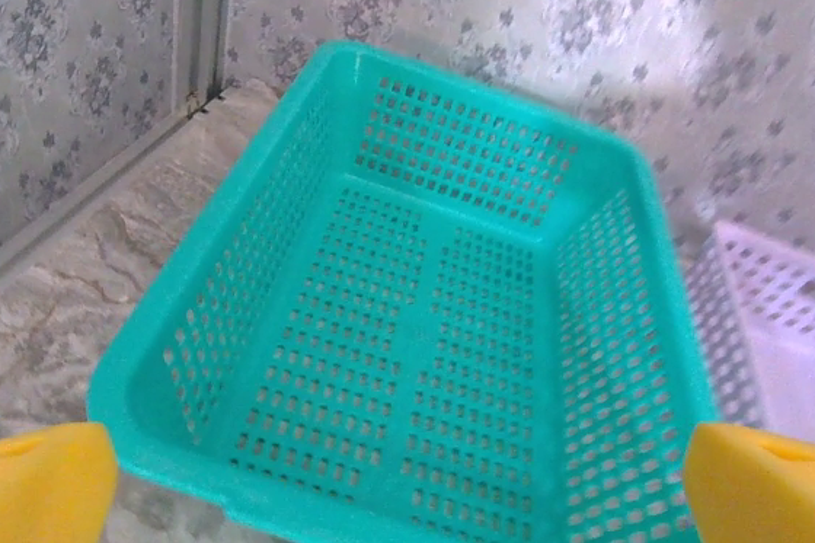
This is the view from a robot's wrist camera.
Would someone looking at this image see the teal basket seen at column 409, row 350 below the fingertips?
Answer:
no
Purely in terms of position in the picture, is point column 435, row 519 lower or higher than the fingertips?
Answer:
lower
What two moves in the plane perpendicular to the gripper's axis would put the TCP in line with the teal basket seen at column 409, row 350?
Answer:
right by 0.9 centimeters; down by 15.3 centimeters
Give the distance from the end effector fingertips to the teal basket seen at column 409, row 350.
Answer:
28.3 centimeters
